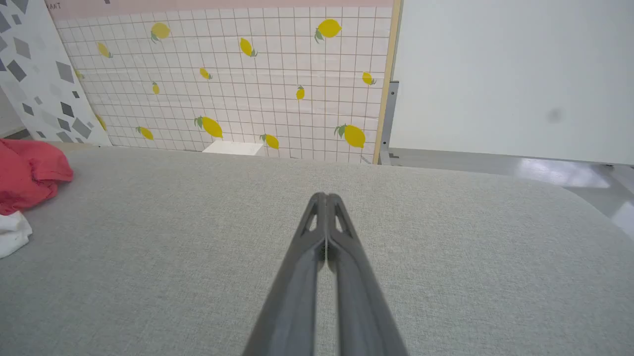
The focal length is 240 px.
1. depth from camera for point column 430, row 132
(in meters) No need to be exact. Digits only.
1.07
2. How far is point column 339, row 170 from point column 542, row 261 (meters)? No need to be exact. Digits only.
0.29
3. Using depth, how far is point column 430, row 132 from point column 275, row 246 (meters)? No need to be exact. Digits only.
1.00
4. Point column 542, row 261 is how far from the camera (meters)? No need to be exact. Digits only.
0.26
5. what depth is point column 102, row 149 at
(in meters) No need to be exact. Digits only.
0.54
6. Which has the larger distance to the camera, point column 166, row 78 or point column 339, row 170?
point column 166, row 78
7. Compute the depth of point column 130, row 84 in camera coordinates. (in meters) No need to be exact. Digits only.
0.99
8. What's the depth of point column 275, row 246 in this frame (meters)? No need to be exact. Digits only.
0.28
